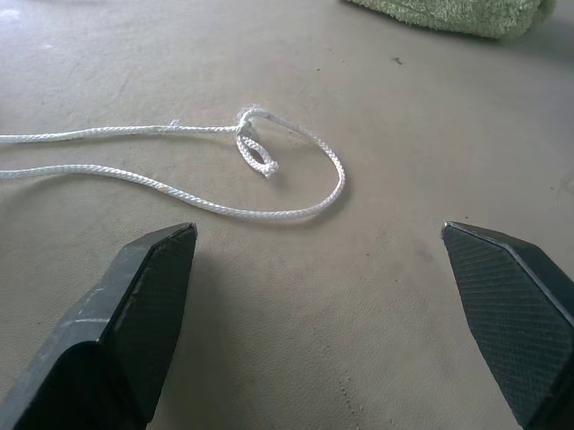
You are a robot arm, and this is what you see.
<question>depth of the surface at column 219, row 385
I need it in cm.</question>
<answer>8.5</answer>
<question>depth of the surface at column 457, row 50
I need it in cm.</question>
<answer>20.8</answer>
<question>depth of the surface at column 359, row 245
I need it in cm.</question>
<answer>11.5</answer>
<question>depth of the surface at column 279, row 398
I need it in cm.</question>
<answer>8.5</answer>
<question>depth of the surface at column 462, row 399
I need it in cm.</question>
<answer>8.9</answer>
<question>depth of the surface at column 427, row 387
I need it in cm.</question>
<answer>9.1</answer>
<question>If you stretched a string from the surface at column 219, row 385 straight to the surface at column 279, row 398, how long would it be? I need it in cm.</question>
<answer>1.5</answer>
